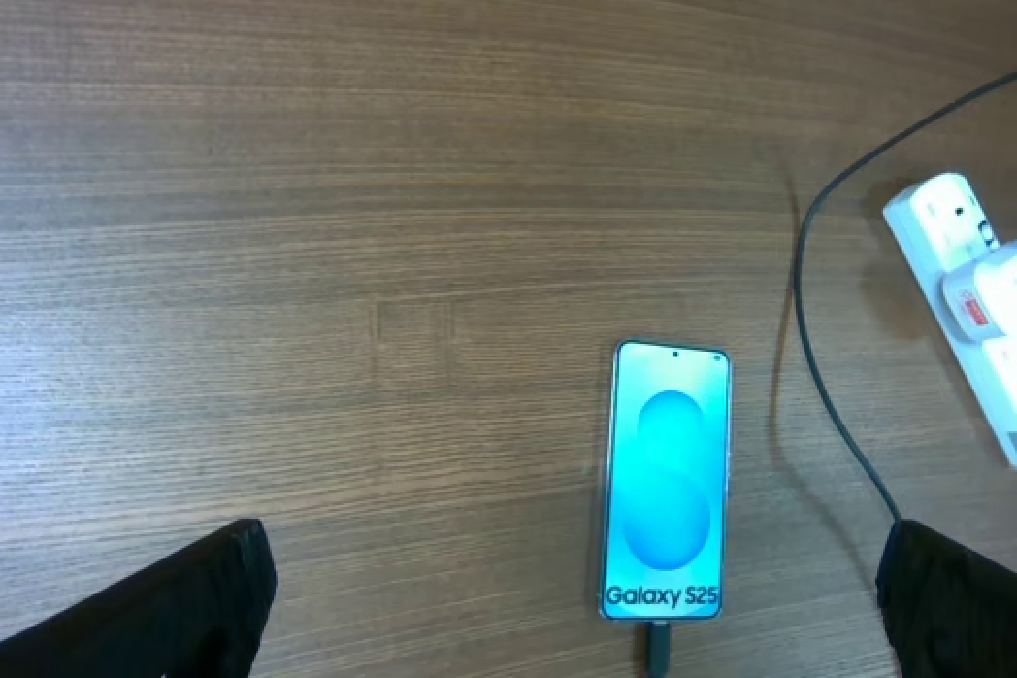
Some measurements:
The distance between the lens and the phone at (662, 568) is 33.2 centimeters.
